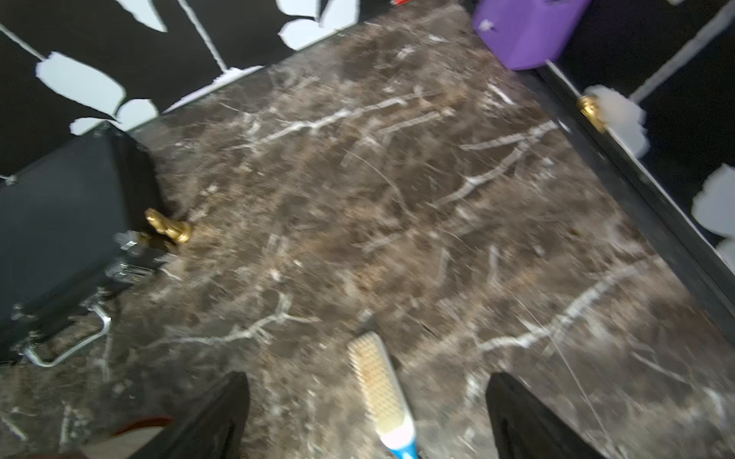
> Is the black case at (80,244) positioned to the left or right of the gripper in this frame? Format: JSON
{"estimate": "left"}
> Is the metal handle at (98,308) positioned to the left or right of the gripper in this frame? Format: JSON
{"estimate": "left"}
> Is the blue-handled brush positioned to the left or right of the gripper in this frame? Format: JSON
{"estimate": "right"}
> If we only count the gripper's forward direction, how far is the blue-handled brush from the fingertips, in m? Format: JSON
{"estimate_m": 0.091}
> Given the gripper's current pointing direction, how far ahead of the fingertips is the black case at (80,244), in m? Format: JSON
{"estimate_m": 0.200}
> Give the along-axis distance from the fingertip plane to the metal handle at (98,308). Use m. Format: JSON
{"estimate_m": 0.184}
